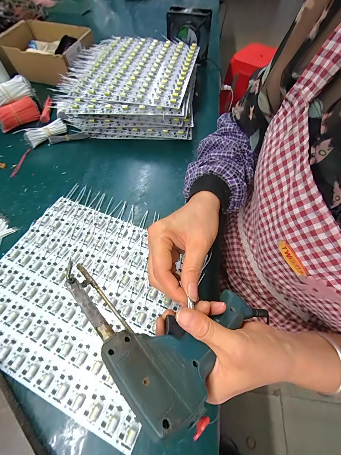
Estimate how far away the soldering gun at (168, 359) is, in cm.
19.9
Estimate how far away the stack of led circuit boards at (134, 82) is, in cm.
52.4
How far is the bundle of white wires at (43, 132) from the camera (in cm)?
47.6
